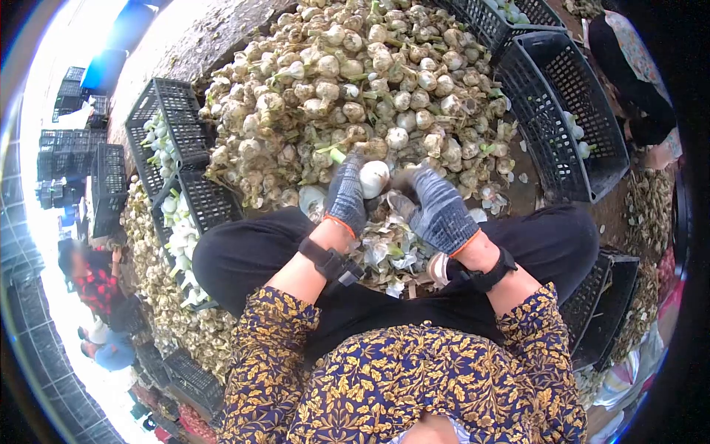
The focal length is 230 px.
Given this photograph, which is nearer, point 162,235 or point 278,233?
point 278,233

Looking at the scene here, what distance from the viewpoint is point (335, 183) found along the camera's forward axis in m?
0.309

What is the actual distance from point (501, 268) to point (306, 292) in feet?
0.841

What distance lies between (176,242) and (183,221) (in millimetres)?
90

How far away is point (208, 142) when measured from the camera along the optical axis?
771 millimetres

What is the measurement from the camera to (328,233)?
0.297 meters

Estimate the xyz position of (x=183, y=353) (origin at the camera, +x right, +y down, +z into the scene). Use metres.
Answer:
(-1.137, 0.939, 1.113)

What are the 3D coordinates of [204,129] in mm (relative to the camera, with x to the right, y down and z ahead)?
(-564, -376, 748)

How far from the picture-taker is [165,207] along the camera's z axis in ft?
2.117

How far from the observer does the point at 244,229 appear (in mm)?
329

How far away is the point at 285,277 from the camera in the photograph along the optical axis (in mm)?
284

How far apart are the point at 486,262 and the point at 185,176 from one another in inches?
31.43

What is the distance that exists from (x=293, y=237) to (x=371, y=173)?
168mm

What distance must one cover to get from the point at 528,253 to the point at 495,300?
79 mm

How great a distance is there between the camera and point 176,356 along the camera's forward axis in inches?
42.13

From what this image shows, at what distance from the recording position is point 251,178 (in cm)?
65.2

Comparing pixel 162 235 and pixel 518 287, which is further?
pixel 162 235

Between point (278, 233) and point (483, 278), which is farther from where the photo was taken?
point (278, 233)

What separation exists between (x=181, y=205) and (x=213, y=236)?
1.509 ft

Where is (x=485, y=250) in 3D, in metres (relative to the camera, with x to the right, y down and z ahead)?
(0.177, 0.036, 0.241)

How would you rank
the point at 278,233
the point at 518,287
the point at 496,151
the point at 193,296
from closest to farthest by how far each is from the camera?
the point at 518,287 < the point at 278,233 < the point at 496,151 < the point at 193,296

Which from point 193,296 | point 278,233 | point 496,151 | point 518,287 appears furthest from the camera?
point 193,296

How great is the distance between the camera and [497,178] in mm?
558
